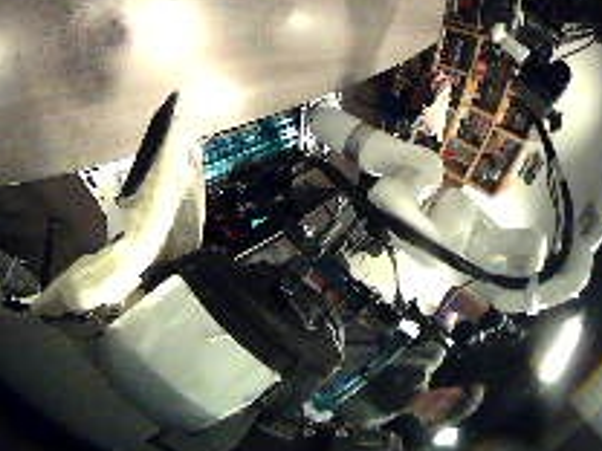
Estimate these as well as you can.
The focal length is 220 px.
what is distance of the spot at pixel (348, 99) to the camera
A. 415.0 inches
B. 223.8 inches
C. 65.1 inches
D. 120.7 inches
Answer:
C
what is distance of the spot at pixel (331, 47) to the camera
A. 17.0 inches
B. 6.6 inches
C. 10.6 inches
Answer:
C
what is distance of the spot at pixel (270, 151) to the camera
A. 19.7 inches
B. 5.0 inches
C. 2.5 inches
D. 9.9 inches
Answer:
A
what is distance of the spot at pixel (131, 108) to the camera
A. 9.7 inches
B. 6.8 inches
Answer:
B
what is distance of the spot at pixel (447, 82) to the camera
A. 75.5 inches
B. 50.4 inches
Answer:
B
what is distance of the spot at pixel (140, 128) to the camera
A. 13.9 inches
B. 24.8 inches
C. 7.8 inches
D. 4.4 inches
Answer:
C
